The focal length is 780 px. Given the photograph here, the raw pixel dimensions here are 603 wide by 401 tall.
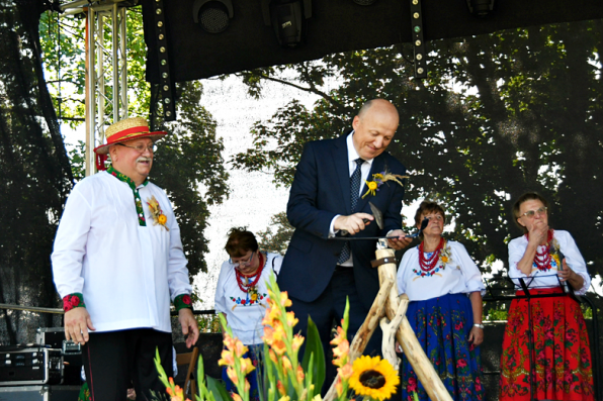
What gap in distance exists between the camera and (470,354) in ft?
15.4

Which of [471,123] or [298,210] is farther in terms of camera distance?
[471,123]

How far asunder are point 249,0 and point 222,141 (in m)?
1.09

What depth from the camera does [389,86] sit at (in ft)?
18.8

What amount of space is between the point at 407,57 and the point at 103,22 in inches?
92.9

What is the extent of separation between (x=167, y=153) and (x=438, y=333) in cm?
261

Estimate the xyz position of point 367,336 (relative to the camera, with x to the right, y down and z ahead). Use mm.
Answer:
(159, 327, 1868)

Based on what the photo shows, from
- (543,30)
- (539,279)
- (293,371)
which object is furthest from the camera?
(543,30)

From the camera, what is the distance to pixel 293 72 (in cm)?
585

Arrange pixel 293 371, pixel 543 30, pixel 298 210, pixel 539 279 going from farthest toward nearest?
pixel 543 30 → pixel 539 279 → pixel 298 210 → pixel 293 371

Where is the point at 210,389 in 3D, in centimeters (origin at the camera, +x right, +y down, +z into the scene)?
(-15, 32, 130)

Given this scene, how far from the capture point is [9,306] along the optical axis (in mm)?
5135

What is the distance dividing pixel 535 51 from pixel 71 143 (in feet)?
30.2

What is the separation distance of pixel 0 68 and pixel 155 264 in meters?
2.83

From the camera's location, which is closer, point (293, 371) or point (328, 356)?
point (293, 371)

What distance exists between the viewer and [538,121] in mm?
5465

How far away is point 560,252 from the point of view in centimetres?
462

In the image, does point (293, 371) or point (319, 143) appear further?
point (319, 143)

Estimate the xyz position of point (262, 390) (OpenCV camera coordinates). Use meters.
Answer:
(-0.06, 0.29, 1.18)

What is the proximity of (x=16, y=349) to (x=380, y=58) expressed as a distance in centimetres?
321

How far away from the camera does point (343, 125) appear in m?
5.78

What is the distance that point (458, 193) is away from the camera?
5591 millimetres

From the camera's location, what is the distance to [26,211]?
535 centimetres
